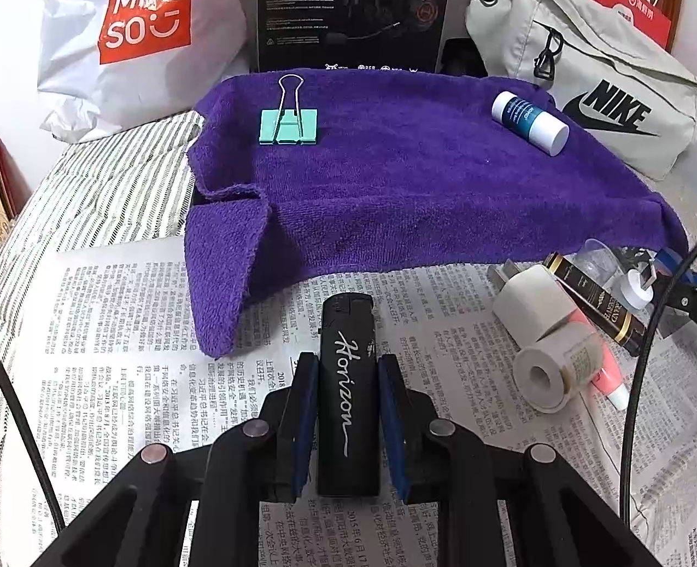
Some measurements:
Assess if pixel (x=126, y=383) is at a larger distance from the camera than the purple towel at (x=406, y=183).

no

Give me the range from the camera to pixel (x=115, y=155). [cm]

22.8 centimeters

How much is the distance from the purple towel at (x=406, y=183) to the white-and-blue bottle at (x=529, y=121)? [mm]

165 millimeters

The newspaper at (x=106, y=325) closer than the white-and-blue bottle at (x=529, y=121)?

yes

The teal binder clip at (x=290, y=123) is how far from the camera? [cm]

22.0 centimeters

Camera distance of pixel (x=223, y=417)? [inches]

4.4 inches

